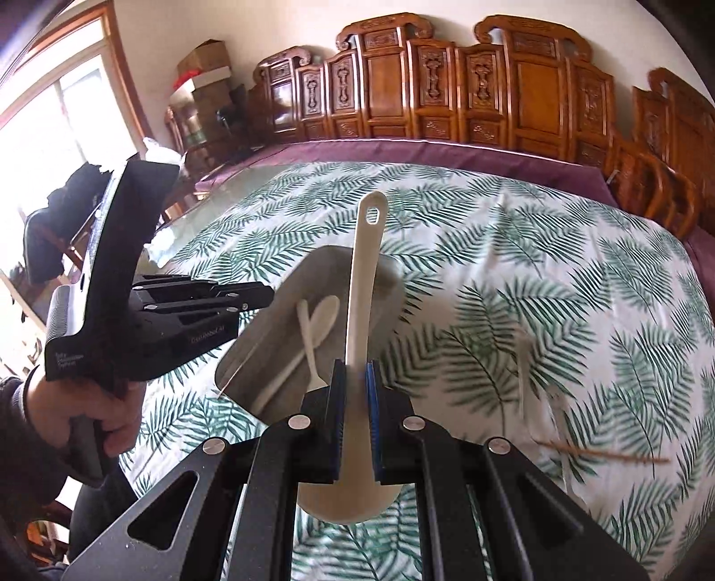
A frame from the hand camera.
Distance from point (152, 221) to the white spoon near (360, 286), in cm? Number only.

10

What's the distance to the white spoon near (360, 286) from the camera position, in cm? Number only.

12

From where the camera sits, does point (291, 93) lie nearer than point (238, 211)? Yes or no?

No

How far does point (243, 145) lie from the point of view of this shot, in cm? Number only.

149

